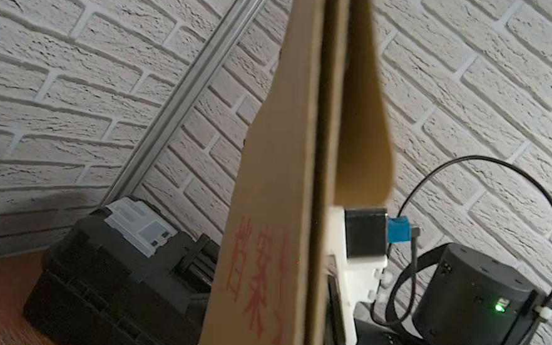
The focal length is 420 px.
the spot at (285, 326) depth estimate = 81 millimetres.
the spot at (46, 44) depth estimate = 526 millimetres.
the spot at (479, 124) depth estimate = 688 millimetres.
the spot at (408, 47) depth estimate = 719 millimetres.
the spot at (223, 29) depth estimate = 788 millimetres.
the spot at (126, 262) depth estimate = 568 millimetres.
